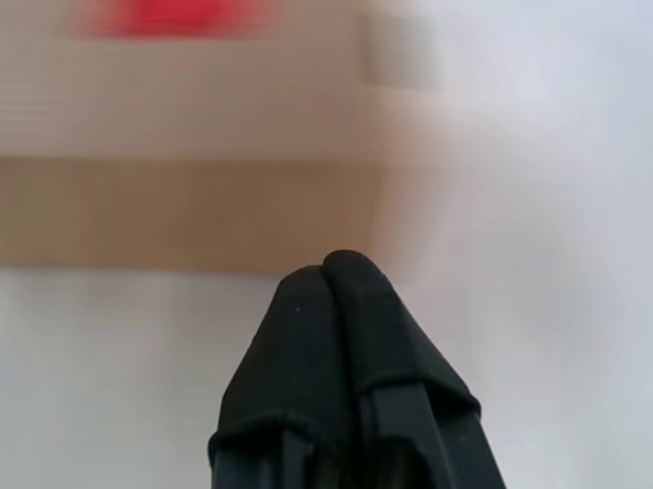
[INFO] distance from camera to the surface at <329, 1>: 18.2 cm
[INFO] the surface at <84, 40> depth from viewpoint: 16.1 cm
[INFO] the surface at <335, 298> range from camera: 7.6 cm
[INFO] the surface at <42, 15>–the surface at <363, 229> distance: 13.3 cm
[INFO] the surface at <97, 51> range from camera: 15.7 cm
[INFO] lens-to-surface at <4, 222> distance: 16.6 cm
[INFO] depth reading for the surface at <42, 15>: 16.7 cm
[INFO] the surface at <363, 229> depth from viewpoint: 16.4 cm
